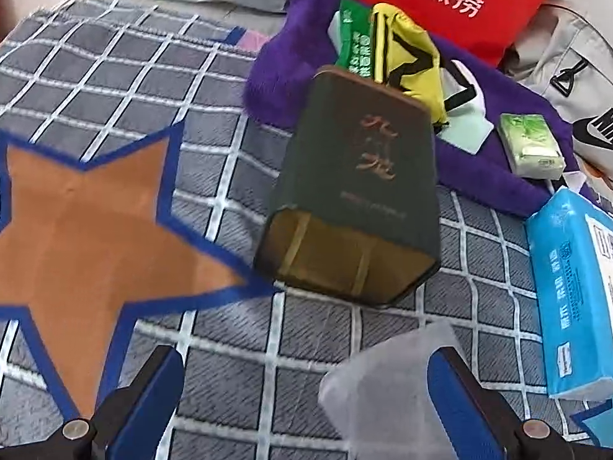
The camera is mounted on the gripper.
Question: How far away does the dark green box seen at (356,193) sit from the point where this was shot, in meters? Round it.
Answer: Around 0.16 m.

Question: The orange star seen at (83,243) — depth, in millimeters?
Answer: It's roughly 172 mm from the lens.

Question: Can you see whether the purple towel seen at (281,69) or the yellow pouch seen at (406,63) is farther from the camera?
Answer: That would be the yellow pouch.

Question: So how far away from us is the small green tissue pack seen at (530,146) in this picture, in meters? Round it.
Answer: Approximately 0.31 m.

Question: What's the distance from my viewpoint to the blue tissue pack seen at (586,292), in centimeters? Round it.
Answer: 21 cm, roughly.

